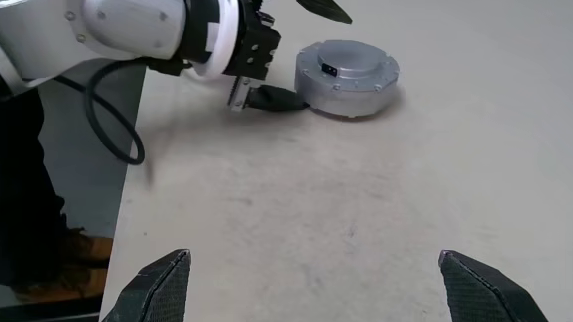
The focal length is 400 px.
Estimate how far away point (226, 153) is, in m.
0.317
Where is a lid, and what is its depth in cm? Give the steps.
Position in the image: (355, 60)
Edges: (294, 73), (396, 83)
Size in the image = sqrt((396 - 294)^2 + (83 - 73)^2) = 102 px
Real size: about 8.9 cm
Depth = focal length * real size / size in the image = 400 * 8.9 / 102 = 34.9 cm
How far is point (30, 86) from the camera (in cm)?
24.1
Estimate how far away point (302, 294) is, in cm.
22.5
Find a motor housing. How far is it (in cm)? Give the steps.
Position in the image: (347, 89)
Edges: (295, 72), (396, 84)
Size in the image = sqrt((396 - 295)^2 + (84 - 72)^2) = 102 px
Real size: about 8.8 cm
Depth = focal length * real size / size in the image = 400 * 8.8 / 102 = 34.5 cm
